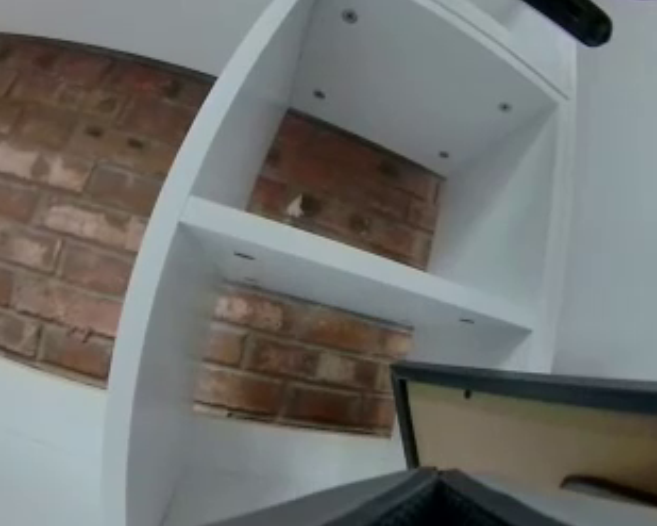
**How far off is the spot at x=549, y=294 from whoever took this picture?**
228 mm

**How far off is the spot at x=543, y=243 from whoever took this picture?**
255 mm

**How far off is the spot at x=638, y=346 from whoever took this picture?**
336 mm

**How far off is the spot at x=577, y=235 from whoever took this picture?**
546 mm

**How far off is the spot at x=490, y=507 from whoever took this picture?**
61 mm

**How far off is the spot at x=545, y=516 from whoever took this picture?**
51 mm

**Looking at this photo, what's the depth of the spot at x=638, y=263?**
384 mm

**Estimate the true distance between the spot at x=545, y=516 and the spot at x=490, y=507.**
15 mm

